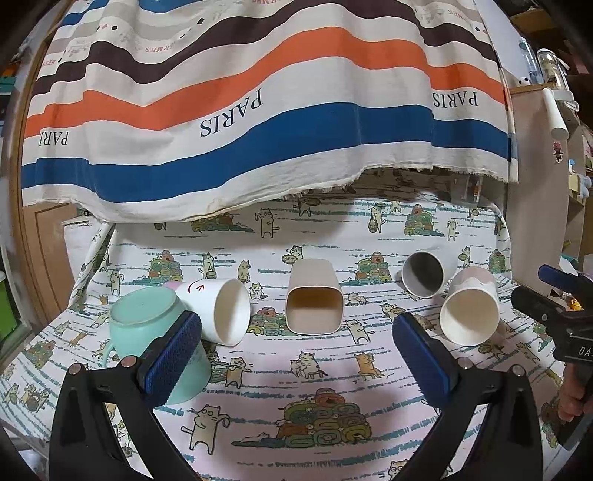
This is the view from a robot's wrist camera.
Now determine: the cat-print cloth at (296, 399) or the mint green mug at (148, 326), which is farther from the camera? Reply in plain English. Looking at the cat-print cloth at (296, 399) and the mint green mug at (148, 326), the one further back is the cat-print cloth.
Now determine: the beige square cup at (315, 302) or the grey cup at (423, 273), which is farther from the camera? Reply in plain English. Looking at the beige square cup at (315, 302) and the grey cup at (423, 273), the one further back is the grey cup.
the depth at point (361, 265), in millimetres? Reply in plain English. From where the picture was taken, point (361, 265) is about 414 millimetres away.
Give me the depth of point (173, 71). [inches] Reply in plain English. From the viewpoint of this photo, point (173, 71) is 10.8 inches away.
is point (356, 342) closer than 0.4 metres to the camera Yep.
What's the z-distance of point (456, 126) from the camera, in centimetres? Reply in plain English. Point (456, 126) sits 34.9 centimetres from the camera.
